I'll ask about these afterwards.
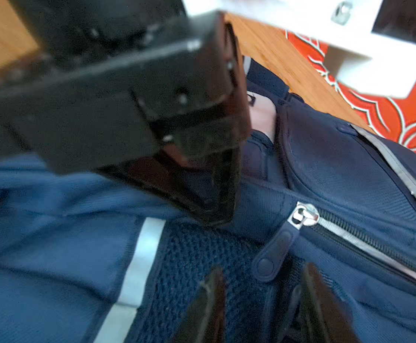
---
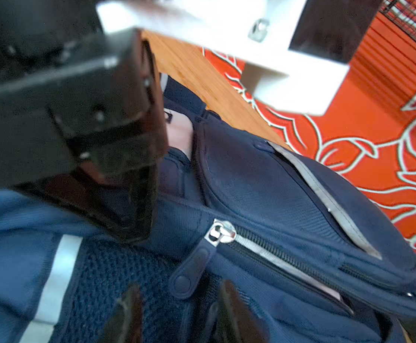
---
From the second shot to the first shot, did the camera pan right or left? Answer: left
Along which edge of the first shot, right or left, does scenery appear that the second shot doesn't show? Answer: left
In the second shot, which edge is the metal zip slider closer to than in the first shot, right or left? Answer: left
